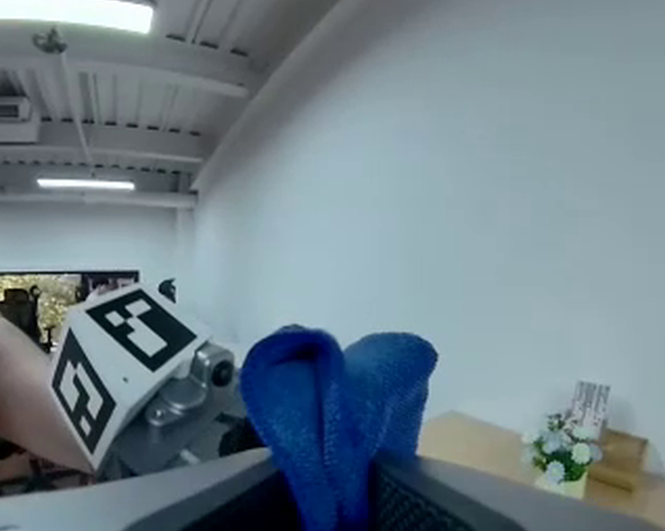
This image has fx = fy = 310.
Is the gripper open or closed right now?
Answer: The gripper is closed, pinching a blue cloth between its fingers.
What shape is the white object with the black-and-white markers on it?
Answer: It is shaped like a cube.
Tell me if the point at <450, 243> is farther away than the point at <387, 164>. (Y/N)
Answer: N
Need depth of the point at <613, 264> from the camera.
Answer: Measured from the camera, the point at <613, 264> is 607 mm away.
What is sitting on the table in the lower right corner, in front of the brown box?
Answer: It is a small pot of pale white and bluish flowers with green leaves.
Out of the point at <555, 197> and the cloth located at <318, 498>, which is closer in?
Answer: When the point at <555, 197> and the cloth located at <318, 498> are compared by distance to the camera, the closer is the cloth located at <318, 498>.
